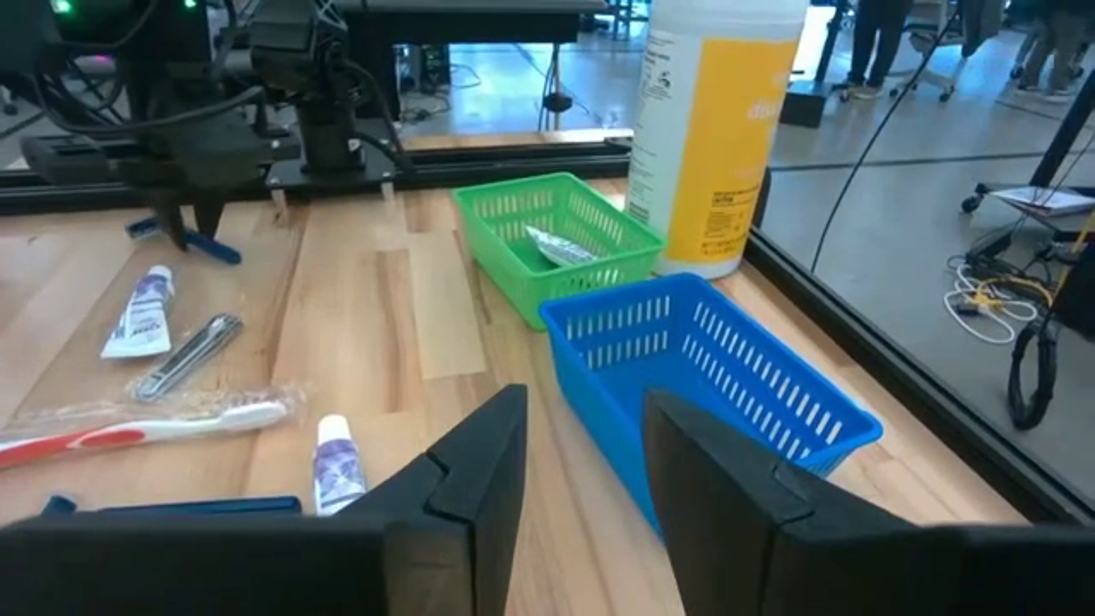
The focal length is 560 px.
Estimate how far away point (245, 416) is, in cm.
30.6
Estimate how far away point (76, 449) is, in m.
0.290
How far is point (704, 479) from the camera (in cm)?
7.6
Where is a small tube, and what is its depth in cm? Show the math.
Pixel: (339, 479)
Opposite edges: (313, 466), (357, 464)
Size in pixels = sqrt((357 - 313)^2 + (466 - 464)^2) = 44 px
Physical size: about 2.2 cm
Distance from the camera = focal length * physical size / size in pixels = 560 * 2.2 / 44 = 28.0 cm
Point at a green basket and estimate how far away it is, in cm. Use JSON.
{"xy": [553, 204], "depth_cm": 50.0}
